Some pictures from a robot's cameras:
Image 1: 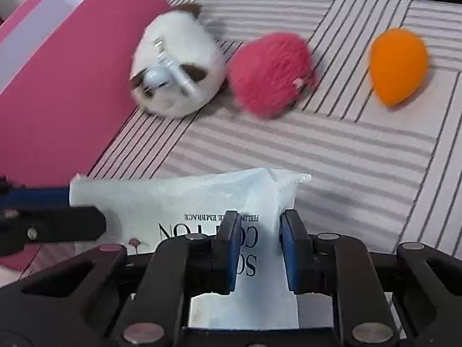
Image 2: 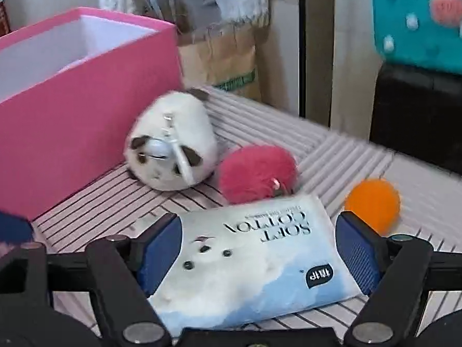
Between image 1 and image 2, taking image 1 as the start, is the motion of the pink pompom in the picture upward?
no

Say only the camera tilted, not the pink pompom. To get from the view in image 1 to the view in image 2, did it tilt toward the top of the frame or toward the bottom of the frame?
toward the top of the frame

